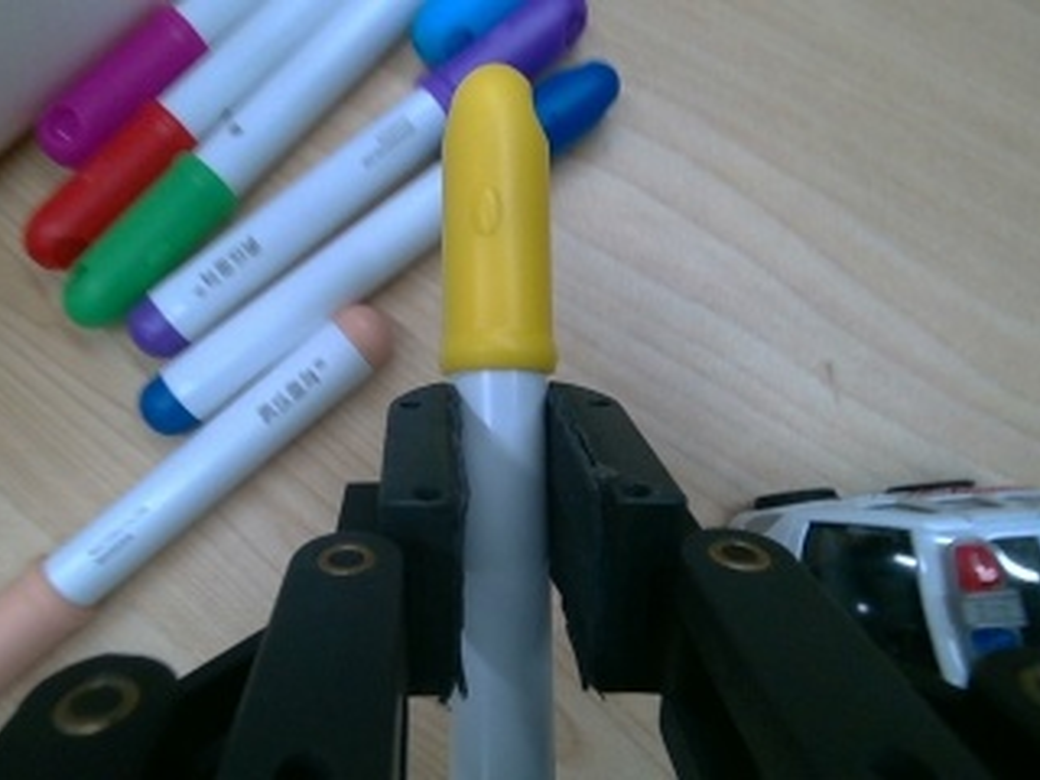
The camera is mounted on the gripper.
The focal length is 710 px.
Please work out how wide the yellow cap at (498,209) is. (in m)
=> 0.014 m
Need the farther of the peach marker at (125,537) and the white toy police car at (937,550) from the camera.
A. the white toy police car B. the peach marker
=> B
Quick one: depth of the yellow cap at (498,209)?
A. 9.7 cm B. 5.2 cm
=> A
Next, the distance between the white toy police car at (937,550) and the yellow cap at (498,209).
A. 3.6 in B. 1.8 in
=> A
